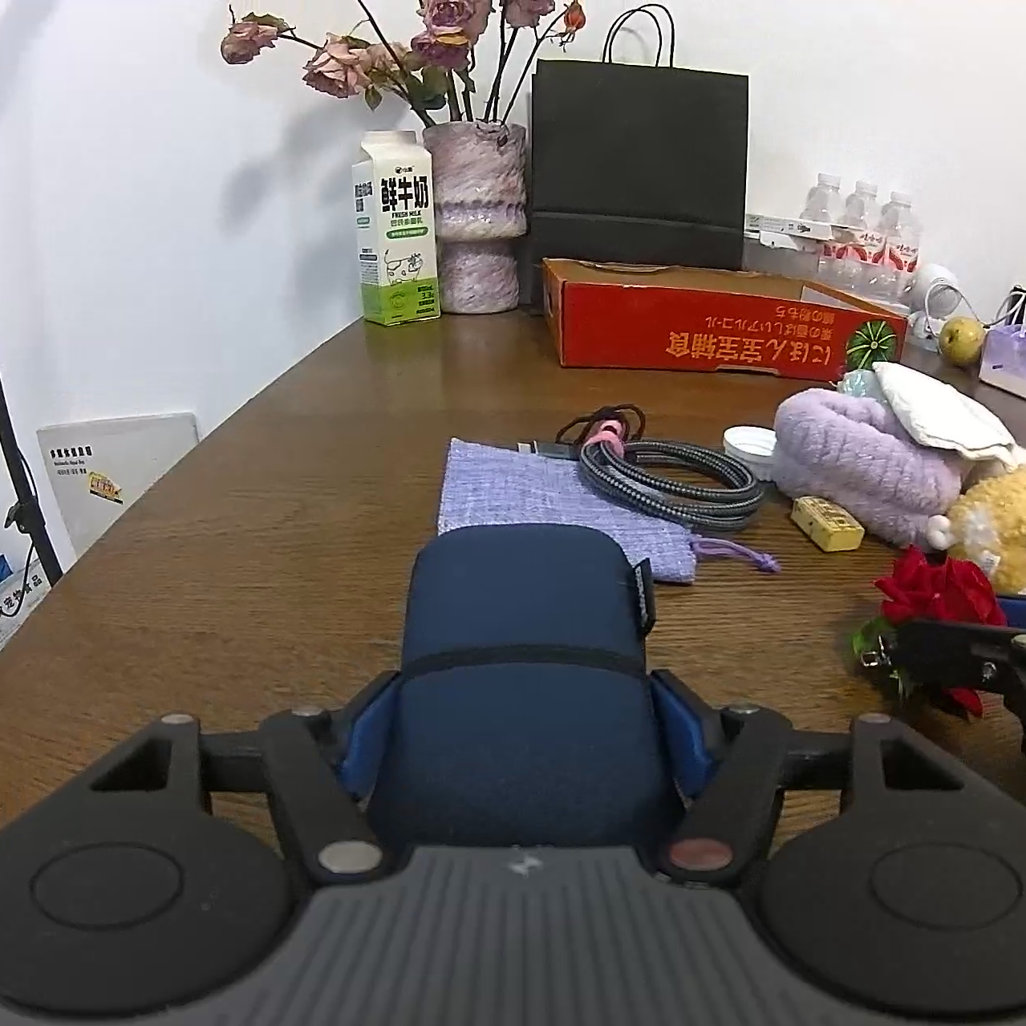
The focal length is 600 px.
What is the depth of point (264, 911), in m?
0.047
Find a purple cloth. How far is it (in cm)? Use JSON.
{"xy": [492, 487], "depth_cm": 25.4}
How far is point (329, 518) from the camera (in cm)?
27.2
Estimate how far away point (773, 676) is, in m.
0.183
